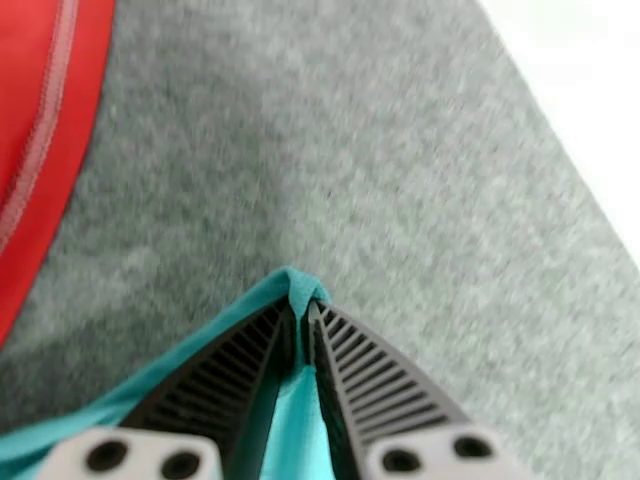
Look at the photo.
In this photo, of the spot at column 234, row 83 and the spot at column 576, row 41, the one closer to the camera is the spot at column 234, row 83.
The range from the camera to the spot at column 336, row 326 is 4.6 inches.
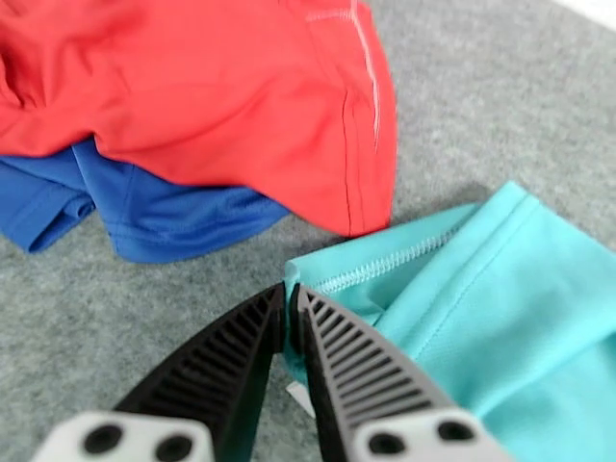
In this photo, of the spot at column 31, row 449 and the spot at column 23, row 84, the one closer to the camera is the spot at column 31, row 449.
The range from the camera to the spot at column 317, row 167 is 8.1 inches.
